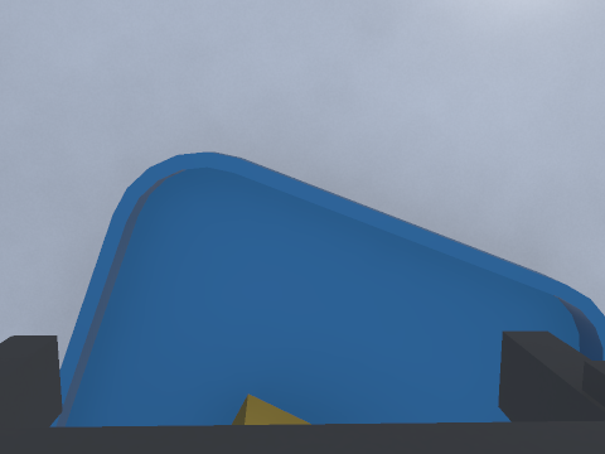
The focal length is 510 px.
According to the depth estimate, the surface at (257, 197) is 0.18 meters from the camera.
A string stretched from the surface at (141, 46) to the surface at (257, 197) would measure 0.06 meters.
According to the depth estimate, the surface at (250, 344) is 0.18 meters from the camera.
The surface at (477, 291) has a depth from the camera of 0.18 meters.
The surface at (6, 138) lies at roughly 0.17 meters from the camera.
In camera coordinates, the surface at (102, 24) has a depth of 0.17 meters.
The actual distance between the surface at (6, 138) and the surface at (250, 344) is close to 0.11 meters.
